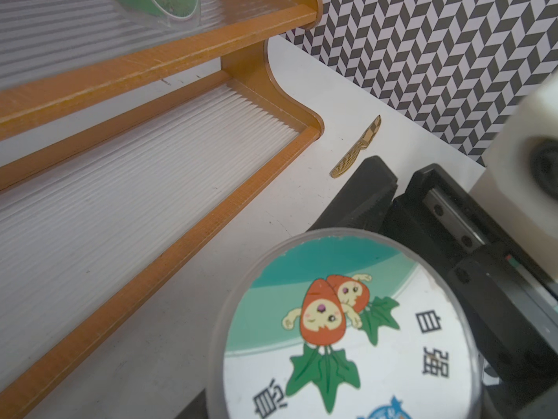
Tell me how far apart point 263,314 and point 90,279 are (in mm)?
246

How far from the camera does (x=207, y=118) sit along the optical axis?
0.412m

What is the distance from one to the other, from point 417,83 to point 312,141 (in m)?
0.334

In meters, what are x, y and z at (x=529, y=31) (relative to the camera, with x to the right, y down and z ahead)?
(0.431, -0.292, 0.405)

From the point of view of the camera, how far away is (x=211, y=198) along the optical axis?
33.5 cm

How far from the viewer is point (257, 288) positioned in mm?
91

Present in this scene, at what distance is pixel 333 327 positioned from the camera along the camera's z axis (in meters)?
0.080

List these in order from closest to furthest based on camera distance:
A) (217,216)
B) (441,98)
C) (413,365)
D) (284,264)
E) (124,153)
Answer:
(413,365) < (284,264) < (217,216) < (124,153) < (441,98)

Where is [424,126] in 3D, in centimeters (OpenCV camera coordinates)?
(35.0, -18.7, 59.4)

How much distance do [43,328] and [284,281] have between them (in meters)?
0.249

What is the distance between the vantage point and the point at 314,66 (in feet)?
1.930

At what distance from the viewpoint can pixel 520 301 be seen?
0.083m

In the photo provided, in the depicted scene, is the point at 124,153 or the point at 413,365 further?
the point at 124,153

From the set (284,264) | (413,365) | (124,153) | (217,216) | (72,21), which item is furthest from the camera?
(124,153)

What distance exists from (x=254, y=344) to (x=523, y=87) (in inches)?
25.65

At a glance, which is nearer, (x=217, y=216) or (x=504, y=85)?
(x=217, y=216)

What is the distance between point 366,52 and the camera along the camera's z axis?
59.2 cm

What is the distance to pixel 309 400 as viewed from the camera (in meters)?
0.070

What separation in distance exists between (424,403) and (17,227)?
356mm

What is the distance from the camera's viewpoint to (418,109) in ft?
1.918

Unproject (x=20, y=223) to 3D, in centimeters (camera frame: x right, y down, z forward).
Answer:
(-23.3, 1.4, 29.3)

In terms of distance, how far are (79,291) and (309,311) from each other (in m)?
0.256

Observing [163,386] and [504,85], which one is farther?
[504,85]
